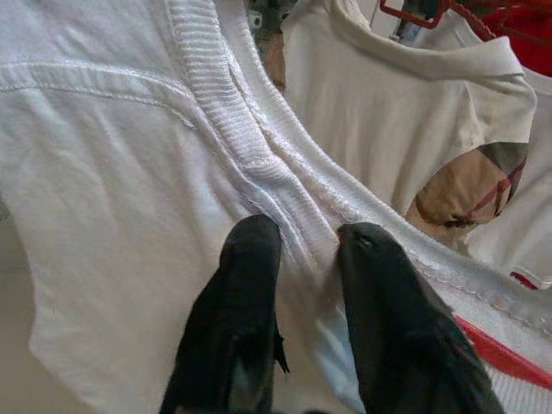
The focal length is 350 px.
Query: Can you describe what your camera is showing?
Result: My two black gripper fingers are at the ribbed neckline of a white garment, with more white clothing behind it, including a piece with a tan plaid patch, and some red items at the top right.
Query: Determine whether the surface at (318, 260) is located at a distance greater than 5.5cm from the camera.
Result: yes
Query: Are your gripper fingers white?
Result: No, my gripper fingers are black.
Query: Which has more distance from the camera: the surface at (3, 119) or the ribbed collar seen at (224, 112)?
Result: surface at (3, 119)
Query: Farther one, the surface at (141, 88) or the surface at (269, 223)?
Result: surface at (141, 88)
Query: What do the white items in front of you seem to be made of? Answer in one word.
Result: Fabric
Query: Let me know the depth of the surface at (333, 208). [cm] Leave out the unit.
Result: 10.9
